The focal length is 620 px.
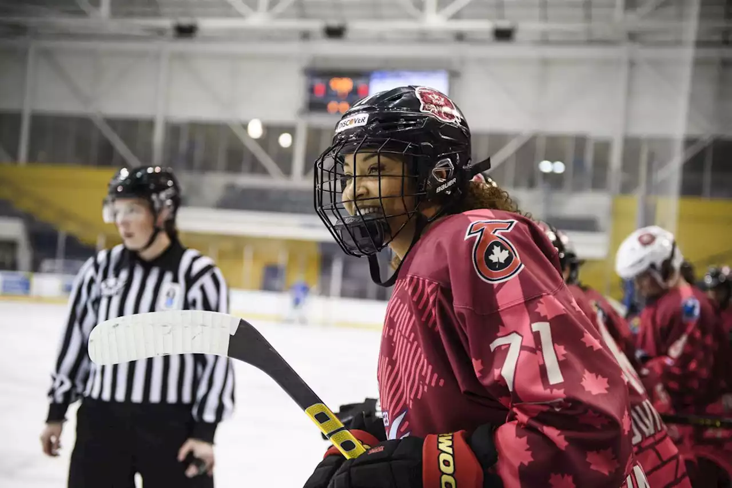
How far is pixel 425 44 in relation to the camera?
31.6 ft

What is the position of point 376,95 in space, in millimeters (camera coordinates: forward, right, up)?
(799, 13, 192)

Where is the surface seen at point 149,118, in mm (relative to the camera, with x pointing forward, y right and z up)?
(10031, -3513, 2033)

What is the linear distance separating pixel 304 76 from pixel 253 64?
55.4 inches

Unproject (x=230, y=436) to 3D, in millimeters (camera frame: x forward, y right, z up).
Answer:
(2346, -515, -729)

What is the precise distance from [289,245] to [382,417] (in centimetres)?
836

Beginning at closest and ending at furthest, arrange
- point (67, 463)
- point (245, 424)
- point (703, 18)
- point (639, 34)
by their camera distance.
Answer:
point (67, 463)
point (245, 424)
point (703, 18)
point (639, 34)

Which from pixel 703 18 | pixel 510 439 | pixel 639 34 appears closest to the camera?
pixel 510 439

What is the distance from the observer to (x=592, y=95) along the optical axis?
9.46m

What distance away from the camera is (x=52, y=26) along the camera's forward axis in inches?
313

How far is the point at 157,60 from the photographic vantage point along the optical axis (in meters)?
9.56

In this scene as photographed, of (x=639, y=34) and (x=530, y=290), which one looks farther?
(x=639, y=34)

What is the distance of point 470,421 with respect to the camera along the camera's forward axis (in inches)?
25.1

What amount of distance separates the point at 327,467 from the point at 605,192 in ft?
31.2

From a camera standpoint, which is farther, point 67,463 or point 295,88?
point 295,88

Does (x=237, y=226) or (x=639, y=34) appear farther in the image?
(x=237, y=226)

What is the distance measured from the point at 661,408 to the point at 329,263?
626cm

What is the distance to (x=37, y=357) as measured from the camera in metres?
3.95

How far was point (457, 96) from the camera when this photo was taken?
30.5 ft

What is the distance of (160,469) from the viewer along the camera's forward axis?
143 cm

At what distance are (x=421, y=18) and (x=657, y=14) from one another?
10.8ft

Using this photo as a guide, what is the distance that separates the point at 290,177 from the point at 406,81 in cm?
290

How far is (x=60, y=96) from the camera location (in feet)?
29.8
